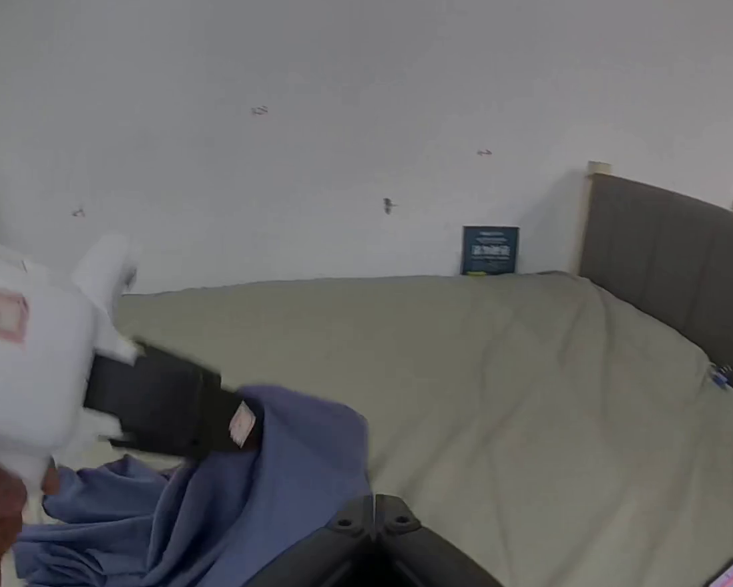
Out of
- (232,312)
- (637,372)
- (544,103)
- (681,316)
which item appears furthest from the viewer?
(544,103)

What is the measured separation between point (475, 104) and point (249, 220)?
704 millimetres

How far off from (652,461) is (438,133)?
0.905 m

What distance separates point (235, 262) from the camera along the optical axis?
1078 mm

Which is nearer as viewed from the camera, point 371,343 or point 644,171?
point 371,343

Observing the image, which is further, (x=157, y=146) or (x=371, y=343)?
(x=157, y=146)

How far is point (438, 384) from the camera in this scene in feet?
1.802

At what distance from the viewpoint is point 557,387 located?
51.7cm

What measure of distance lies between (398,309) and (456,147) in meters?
0.507

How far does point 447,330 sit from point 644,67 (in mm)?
1107

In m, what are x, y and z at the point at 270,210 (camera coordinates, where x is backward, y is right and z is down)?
(-1.030, -0.267, -0.237)

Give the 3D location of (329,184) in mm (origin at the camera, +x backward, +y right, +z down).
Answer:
(-1015, -101, -299)

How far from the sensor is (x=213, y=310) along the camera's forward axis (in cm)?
84.6

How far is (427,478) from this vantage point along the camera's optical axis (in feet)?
1.272

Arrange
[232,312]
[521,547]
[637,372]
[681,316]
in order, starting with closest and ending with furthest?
1. [521,547]
2. [637,372]
3. [681,316]
4. [232,312]

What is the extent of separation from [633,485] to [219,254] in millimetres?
1101

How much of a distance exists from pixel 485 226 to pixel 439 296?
1.121 ft

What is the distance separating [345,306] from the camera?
0.841 m

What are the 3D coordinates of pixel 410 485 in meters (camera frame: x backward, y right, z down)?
(-0.379, 0.048, 0.211)

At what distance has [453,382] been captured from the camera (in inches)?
21.70

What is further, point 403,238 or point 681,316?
point 403,238

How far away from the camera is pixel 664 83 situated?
2.879 ft

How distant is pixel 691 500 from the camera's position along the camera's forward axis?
291 mm
